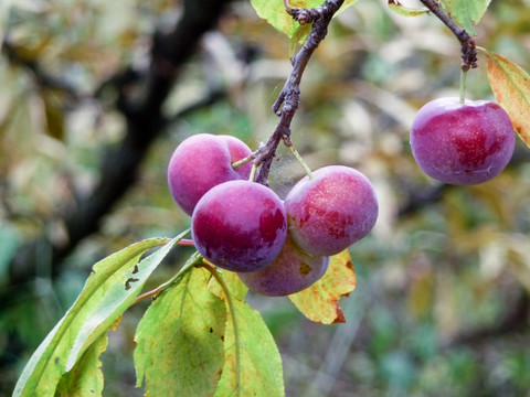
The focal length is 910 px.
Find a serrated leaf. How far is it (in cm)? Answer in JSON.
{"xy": [328, 291], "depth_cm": 38.1}
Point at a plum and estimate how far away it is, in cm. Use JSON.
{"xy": [462, 140], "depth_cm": 34.6}
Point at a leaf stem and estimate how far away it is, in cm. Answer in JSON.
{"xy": [172, 279], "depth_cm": 36.1}
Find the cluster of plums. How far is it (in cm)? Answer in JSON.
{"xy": [265, 217], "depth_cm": 32.2}
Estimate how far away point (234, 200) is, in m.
0.32
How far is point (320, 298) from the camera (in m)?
0.38
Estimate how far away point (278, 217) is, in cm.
32.6
